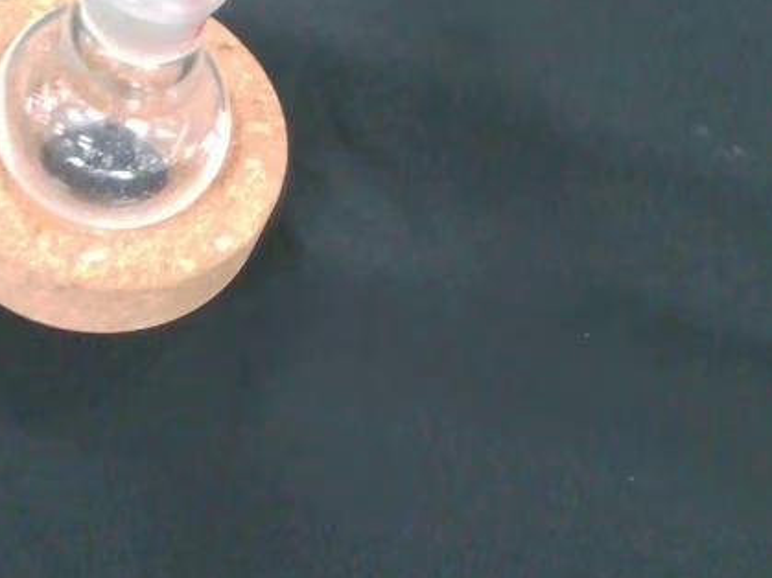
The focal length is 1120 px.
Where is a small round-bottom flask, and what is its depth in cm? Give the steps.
Location: (111, 122)
Endpoints: (4, 56), (214, 63)
Span in the image = sqrt((214 - 4)**2 + (63 - 56)**2) = 210 px
Physical span ~ 4.3 cm
Depth = focal length * physical span / span in the image = 1120 * 4.3 / 210 = 22.9 cm
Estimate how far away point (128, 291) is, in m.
0.24
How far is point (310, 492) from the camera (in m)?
0.26
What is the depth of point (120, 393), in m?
0.25
